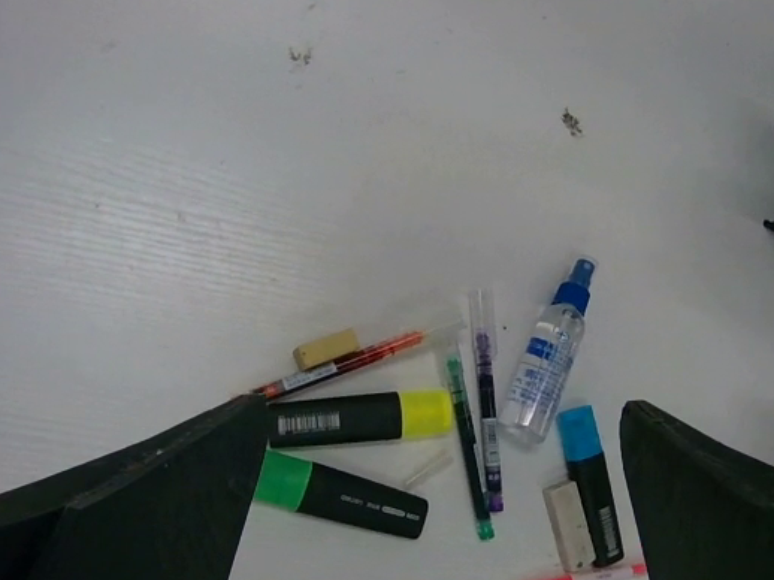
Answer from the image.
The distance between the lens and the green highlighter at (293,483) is thirty-one centimetres.
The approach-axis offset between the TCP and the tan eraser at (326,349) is twelve centimetres.
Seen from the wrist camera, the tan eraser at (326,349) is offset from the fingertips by seven centimetres left.
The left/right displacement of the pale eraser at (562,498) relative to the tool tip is seven centimetres right.
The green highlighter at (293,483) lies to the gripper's left.
